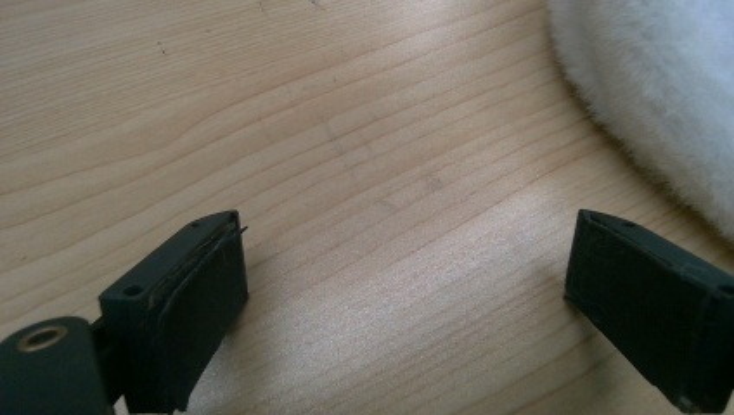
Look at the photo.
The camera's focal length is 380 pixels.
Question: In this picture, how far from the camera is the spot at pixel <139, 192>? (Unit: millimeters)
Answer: 126

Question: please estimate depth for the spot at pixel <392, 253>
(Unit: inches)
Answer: 4.7

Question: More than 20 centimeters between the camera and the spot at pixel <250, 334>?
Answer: no

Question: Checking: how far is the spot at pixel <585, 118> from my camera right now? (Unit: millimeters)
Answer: 142

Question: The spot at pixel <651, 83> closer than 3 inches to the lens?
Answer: no

